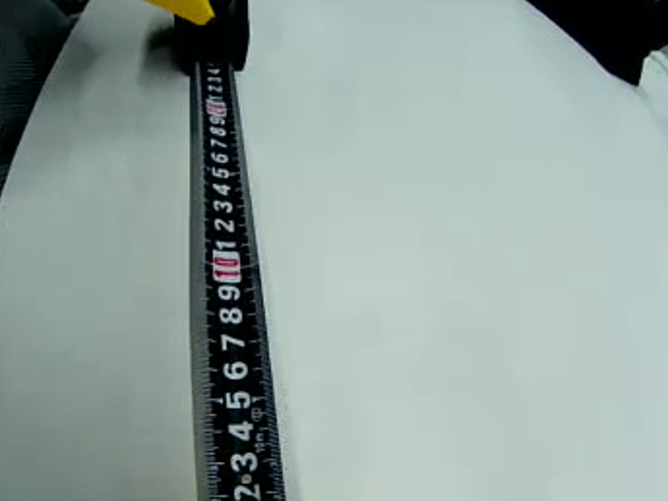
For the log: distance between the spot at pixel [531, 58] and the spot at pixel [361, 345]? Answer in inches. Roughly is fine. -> Looks like 14 in.
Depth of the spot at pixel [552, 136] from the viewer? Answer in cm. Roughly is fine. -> 27 cm from the camera.
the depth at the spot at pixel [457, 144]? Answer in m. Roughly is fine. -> Its depth is about 0.23 m.
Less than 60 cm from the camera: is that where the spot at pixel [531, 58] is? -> Yes.
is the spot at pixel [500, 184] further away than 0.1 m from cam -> Yes.
